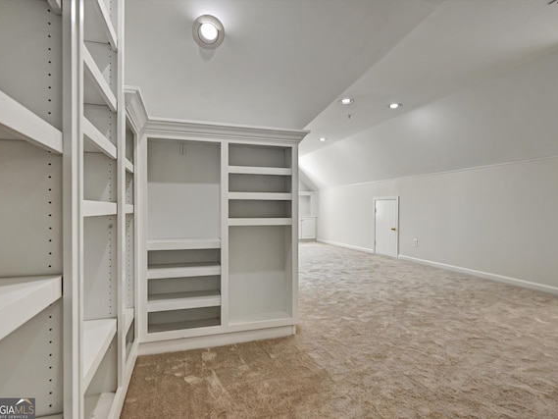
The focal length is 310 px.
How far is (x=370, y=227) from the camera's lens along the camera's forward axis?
25.9 feet

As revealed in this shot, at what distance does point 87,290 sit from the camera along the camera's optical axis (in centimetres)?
154

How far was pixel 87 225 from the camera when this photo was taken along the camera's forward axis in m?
1.56

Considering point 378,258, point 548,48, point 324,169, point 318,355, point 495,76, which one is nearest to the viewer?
point 318,355

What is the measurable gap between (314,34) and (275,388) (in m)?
2.71

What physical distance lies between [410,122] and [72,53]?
5.27m

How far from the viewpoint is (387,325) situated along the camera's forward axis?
120 inches

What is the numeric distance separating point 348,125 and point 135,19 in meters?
4.15

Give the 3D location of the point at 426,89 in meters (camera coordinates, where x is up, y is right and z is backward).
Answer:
(1.57, 1.94, -4.03)

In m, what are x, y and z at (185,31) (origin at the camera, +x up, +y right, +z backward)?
(1.44, -0.75, -2.53)

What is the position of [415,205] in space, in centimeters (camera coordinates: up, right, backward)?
(8, 290, -651)

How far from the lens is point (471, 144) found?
4.77 metres

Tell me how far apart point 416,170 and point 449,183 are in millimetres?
754

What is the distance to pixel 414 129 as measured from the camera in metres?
5.29

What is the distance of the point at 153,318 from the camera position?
8.87 feet

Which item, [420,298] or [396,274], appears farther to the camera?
[396,274]

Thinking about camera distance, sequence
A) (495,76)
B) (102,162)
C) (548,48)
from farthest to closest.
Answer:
(495,76), (548,48), (102,162)

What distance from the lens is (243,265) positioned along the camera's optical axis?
9.59 feet

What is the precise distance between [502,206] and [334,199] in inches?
205

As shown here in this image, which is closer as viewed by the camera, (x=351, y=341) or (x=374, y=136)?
(x=351, y=341)

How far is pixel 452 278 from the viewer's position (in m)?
5.05

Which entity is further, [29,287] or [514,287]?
[514,287]

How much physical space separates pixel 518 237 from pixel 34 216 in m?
5.63
